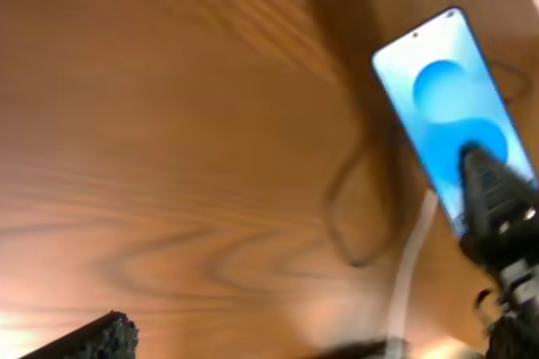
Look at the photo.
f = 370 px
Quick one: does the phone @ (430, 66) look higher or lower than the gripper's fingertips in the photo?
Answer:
higher
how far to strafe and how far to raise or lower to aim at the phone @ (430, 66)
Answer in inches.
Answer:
right: 3.4 inches and up: 1.7 inches
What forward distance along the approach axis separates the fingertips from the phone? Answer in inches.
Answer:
approximately 8.8 inches
